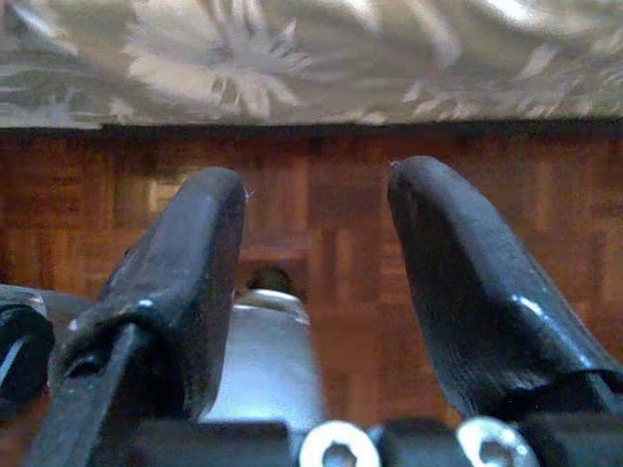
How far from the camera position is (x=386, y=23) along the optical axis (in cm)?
30.5

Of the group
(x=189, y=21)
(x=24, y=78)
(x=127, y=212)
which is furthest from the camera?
(x=127, y=212)

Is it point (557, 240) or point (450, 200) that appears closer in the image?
point (450, 200)

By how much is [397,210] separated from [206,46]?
0.29 meters

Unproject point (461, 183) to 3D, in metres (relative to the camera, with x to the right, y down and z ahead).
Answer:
(0.030, -0.009, 0.076)

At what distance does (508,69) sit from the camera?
37.8 centimetres

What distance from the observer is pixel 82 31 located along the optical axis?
295 millimetres

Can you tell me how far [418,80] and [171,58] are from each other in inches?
9.26

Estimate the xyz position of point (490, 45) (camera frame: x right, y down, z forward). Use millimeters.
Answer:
(161, -164, 339)

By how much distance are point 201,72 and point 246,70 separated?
4.1 cm

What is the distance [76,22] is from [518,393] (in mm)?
354

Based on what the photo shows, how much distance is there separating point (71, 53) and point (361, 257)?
1.702 ft

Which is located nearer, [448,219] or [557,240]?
[448,219]

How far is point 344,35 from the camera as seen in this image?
0.32 m

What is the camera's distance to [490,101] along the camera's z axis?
0.46 m

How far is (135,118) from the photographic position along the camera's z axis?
460 millimetres

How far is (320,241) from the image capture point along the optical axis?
27.46 inches

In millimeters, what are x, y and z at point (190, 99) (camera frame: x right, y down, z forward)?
(-118, -133, 394)

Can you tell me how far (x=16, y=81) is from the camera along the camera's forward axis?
371mm

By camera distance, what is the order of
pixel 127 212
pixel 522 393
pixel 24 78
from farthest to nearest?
1. pixel 127 212
2. pixel 24 78
3. pixel 522 393

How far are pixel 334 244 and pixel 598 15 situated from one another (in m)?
0.47

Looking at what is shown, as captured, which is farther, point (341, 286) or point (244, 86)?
point (341, 286)

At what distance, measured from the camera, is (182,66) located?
0.34 m
